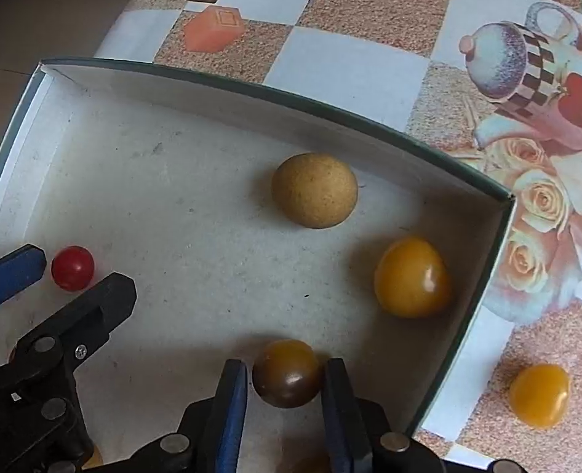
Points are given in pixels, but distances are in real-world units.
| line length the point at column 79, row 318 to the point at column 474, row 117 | 6.1 inches |
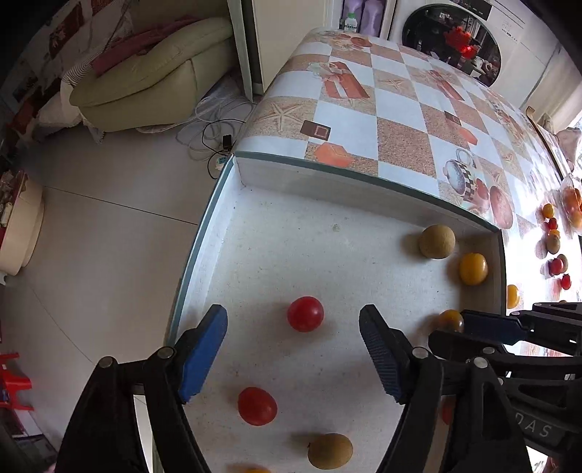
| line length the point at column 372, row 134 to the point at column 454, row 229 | 4.6 inches |
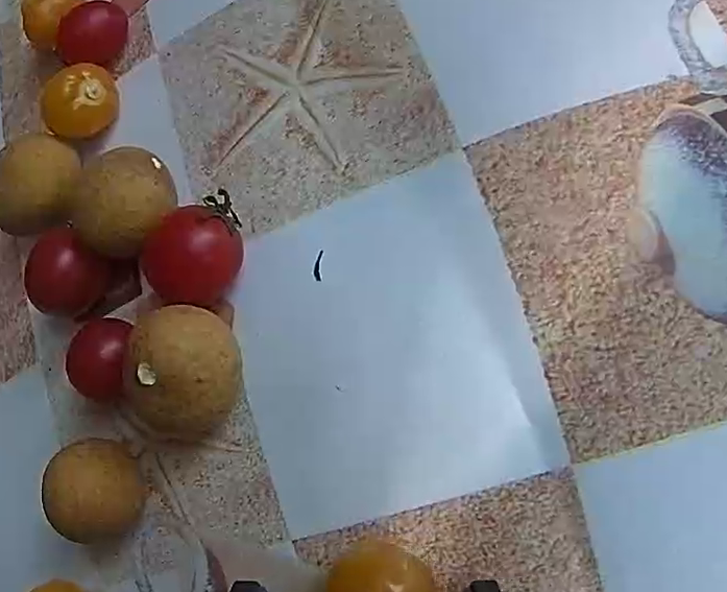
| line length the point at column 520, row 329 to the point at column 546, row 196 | 1.0 inches |
